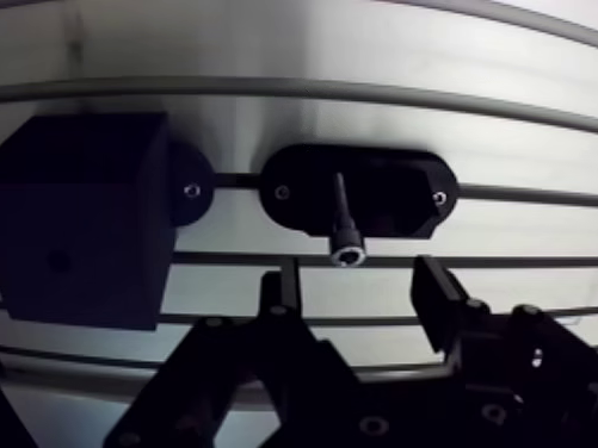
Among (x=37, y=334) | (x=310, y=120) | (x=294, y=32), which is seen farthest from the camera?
(x=37, y=334)

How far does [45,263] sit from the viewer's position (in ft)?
0.542

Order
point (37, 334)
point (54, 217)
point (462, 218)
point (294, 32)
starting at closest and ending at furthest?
point (54, 217)
point (294, 32)
point (462, 218)
point (37, 334)

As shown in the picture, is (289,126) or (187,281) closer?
(289,126)

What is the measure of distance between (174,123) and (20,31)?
0.093 m

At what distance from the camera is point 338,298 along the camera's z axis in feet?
0.921

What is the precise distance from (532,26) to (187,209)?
20.2 centimetres

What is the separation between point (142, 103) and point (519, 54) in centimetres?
18.9

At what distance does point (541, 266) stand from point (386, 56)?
0.185 meters

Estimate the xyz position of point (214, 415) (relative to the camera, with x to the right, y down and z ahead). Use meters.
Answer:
(-0.022, 0.051, 0.113)

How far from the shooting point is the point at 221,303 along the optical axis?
0.276m

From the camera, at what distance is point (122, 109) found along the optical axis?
0.673 feet

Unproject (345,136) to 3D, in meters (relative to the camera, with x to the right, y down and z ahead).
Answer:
(0.023, -0.043, 0.222)

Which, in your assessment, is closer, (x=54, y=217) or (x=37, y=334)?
(x=54, y=217)

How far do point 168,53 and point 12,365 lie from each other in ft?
0.921

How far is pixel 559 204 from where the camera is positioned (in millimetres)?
255

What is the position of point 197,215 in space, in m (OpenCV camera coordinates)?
(-0.051, -0.005, 0.228)

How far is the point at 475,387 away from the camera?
0.300 ft

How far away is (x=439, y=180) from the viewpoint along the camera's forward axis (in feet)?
0.749

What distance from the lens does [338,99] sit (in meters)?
0.213

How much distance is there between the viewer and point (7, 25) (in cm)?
17.3

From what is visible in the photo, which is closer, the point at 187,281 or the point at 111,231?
the point at 111,231

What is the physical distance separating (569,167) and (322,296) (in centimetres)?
17.2
